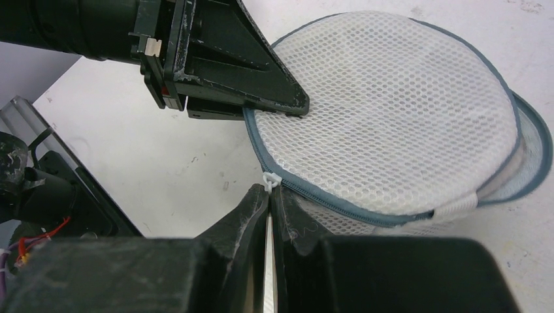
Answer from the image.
Q: Tell me the distance from the viewpoint to the spot at 138,200.
A: 14.4 inches.
Q: closer one? the spot at 470,149 / the spot at 63,178
A: The spot at 470,149.
Q: What is the distance between the camera and the spot at 132,222?
A: 13.9 inches.
Q: Give me the range from the camera to the spot at 331,208.
A: 5.7 inches.
Q: From this vantage point, how far off is the spot at 136,207?
A: 14.2 inches.
Q: What is the distance between the camera and the spot at 354,170?
A: 6.0 inches.
Q: Between the spot at 136,207 and the spot at 331,208, what's the distance?
A: 11.8 inches.
Q: Estimate the real-world distance between the spot at 354,170 and the spot at 470,149.
A: 2.6 inches.
